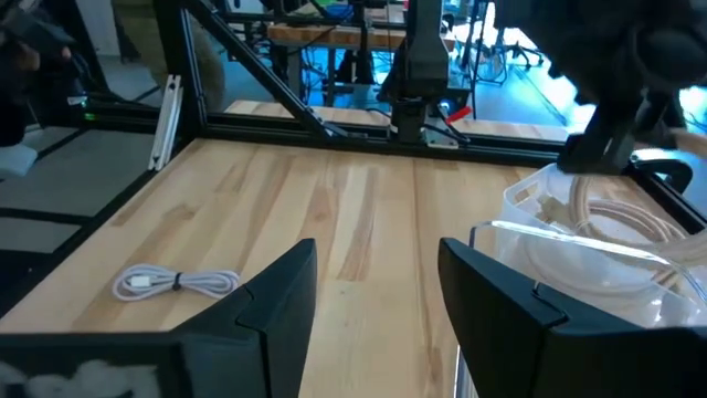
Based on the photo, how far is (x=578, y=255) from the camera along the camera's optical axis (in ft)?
1.067

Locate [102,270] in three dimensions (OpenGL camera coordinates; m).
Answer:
(-0.249, -0.071, -0.355)

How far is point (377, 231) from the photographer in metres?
0.425

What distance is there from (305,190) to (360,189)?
7.5 cm

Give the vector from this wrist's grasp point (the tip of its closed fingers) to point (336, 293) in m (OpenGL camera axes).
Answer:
(-0.026, -0.073, -0.238)

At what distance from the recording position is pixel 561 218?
371mm

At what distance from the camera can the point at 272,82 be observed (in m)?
0.537

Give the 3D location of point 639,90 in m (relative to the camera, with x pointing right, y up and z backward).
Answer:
(0.216, 0.082, -0.268)

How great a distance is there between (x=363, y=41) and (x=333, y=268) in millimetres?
1253

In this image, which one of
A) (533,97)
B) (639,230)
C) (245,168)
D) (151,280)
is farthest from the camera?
(533,97)

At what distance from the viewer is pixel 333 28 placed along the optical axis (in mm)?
1410

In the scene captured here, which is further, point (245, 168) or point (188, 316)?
point (245, 168)

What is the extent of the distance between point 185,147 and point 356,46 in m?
1.056

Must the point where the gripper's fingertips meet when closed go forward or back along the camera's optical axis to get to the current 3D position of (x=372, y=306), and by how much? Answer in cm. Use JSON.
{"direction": "forward", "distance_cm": 22.6}

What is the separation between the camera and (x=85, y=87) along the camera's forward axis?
0.616m

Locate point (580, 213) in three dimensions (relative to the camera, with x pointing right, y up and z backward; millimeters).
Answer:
(227, -15, -356)

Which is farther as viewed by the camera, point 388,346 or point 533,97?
point 533,97

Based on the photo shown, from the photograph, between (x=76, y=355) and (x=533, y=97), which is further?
(x=533, y=97)

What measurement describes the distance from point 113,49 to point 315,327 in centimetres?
436.8

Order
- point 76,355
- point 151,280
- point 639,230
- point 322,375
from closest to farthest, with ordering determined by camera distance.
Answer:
1. point 76,355
2. point 322,375
3. point 151,280
4. point 639,230

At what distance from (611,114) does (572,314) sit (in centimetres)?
28.6

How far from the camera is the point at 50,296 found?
12.82 inches

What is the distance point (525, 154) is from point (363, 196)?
11.19 inches

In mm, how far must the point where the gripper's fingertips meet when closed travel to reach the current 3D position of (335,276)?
264

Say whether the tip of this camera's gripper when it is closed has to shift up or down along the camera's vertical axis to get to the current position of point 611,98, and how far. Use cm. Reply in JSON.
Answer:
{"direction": "up", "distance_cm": 9.7}

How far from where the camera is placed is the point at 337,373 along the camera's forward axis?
282 millimetres

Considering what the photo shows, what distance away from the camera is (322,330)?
0.313m
